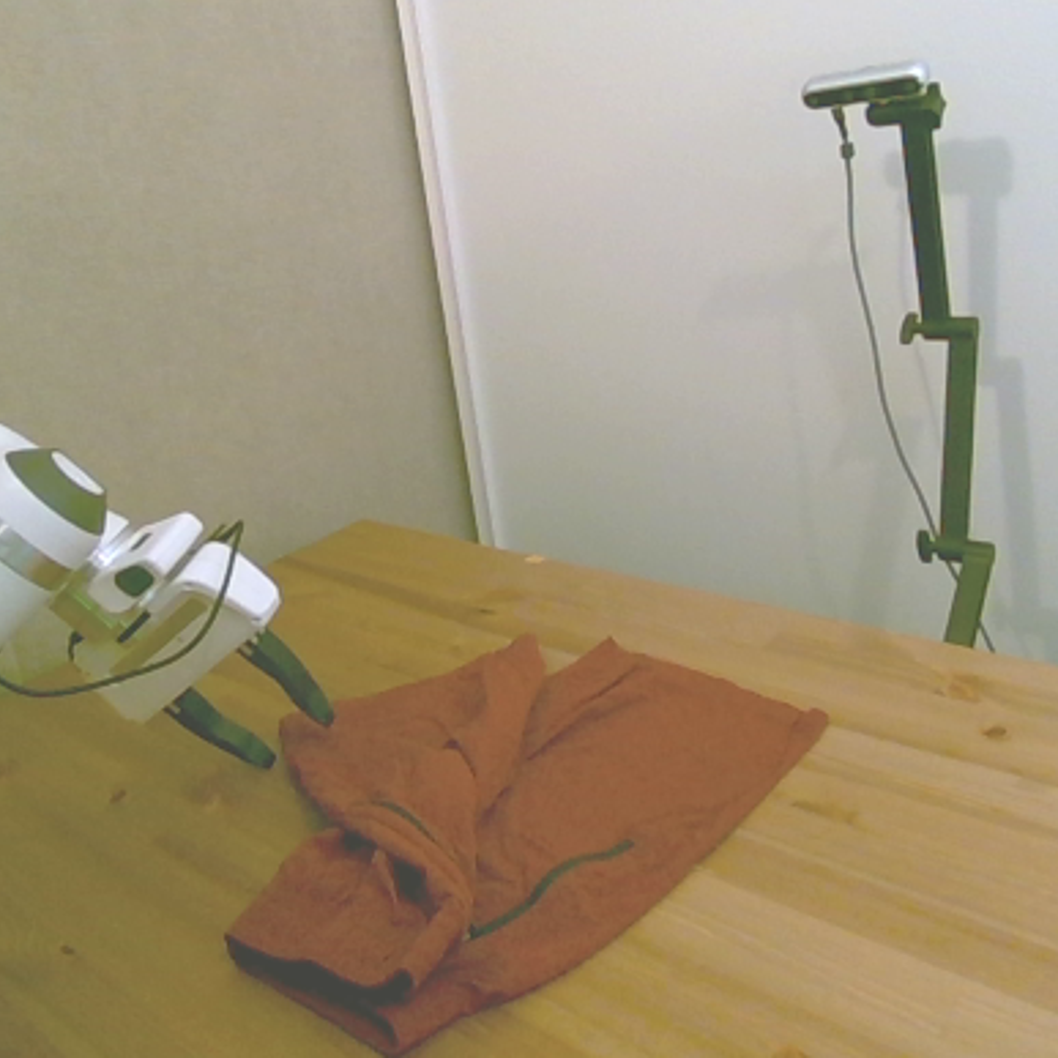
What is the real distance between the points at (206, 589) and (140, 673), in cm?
13.0
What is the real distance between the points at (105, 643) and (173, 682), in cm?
6.2
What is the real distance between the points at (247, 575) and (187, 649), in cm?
8.4
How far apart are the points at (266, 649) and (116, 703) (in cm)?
15.7
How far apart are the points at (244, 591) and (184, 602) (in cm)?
5.2
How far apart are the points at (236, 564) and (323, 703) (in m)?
0.14
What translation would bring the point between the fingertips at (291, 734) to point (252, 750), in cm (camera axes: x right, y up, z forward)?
-3.5, -1.8, 1.3
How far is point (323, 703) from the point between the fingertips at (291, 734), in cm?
4.8
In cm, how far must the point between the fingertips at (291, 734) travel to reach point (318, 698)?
5.1
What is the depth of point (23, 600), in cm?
72.4
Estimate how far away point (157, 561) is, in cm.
78.7
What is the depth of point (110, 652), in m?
0.86
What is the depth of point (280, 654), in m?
0.85
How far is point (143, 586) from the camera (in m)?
0.80
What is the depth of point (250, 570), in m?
0.82
